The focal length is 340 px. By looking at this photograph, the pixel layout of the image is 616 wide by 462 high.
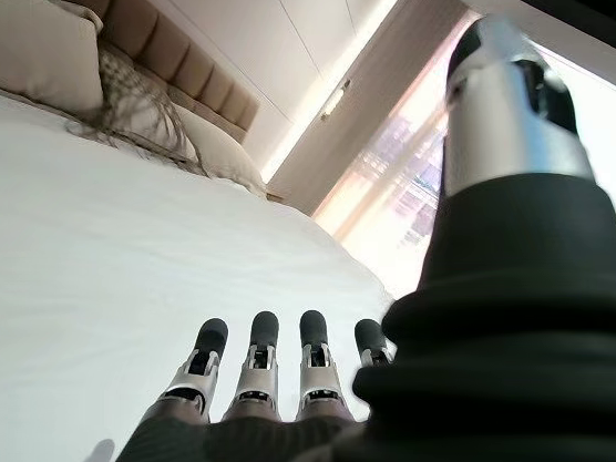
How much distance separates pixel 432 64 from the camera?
2697mm

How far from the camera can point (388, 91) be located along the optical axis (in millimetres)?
2709

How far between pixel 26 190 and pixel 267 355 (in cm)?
37.7

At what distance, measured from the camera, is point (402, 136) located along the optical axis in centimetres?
279.7

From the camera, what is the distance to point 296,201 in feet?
9.93

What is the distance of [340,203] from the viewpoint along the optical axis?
2977mm

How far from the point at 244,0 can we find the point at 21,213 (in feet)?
5.57

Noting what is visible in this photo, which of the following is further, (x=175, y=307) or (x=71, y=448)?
(x=175, y=307)

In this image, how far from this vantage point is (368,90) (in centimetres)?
270.6

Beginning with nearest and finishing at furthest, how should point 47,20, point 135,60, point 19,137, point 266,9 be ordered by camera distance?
point 19,137 < point 47,20 < point 135,60 < point 266,9

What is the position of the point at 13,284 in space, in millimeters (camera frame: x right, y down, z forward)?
(-226, 41, 249)

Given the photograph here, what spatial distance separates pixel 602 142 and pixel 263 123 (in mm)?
2237

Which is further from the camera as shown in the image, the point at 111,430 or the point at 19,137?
the point at 19,137

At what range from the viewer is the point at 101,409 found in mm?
211

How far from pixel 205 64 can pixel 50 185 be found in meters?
1.33

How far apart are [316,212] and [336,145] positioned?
0.59m

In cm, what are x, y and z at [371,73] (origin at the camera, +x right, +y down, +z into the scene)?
(48.9, -120.4, 267.2)

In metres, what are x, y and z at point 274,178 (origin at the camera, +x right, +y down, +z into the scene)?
(-0.289, -0.465, 3.003)

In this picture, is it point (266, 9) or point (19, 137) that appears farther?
point (266, 9)

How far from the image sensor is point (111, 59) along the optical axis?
104.3 centimetres

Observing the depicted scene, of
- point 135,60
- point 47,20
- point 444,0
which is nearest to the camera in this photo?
point 47,20

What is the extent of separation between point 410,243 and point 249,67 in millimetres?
1889

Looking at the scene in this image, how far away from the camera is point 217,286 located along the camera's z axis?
1.335ft
